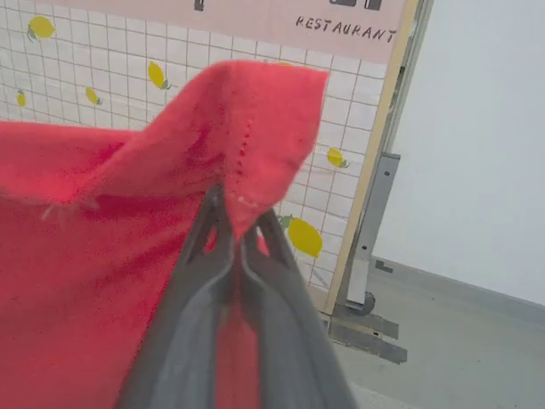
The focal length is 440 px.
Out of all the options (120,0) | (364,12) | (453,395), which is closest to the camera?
(364,12)

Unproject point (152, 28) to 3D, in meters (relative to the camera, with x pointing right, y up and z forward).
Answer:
(-0.245, 0.363, 0.863)

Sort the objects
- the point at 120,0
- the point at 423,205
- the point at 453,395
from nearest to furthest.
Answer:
the point at 120,0, the point at 453,395, the point at 423,205

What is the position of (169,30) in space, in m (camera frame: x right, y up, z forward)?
(-0.207, 0.354, 0.854)

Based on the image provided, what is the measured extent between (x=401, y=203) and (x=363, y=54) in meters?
0.434

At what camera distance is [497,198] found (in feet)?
3.333

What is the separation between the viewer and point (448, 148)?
39.03 inches

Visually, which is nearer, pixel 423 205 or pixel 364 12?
pixel 364 12

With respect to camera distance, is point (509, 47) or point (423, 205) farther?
point (423, 205)

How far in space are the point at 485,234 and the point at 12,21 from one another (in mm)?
1219

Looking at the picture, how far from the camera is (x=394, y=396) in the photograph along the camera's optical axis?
0.947 meters

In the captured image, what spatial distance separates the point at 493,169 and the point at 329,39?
1.547 ft

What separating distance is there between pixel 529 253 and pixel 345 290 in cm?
41.1

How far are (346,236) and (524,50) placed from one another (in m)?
0.490

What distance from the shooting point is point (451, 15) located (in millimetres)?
857

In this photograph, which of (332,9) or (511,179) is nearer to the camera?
(332,9)

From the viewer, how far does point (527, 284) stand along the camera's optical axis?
3.610ft

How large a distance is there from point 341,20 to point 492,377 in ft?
2.623

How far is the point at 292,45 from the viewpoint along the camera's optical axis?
0.800m

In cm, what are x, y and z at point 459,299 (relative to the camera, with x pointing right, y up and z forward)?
(45.9, -23.2, 118.1)

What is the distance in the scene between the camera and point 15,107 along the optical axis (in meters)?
1.096

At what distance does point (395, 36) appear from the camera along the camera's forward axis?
0.744 metres

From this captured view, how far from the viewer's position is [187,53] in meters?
0.869
